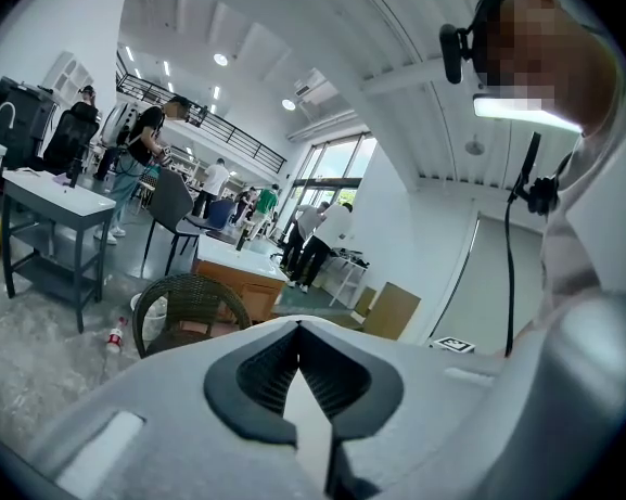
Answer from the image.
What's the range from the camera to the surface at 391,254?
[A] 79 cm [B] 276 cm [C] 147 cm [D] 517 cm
[B]
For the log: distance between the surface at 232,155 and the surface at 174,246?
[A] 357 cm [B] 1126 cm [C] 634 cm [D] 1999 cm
[C]
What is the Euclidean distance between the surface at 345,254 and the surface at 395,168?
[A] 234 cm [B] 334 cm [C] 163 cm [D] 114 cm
[C]
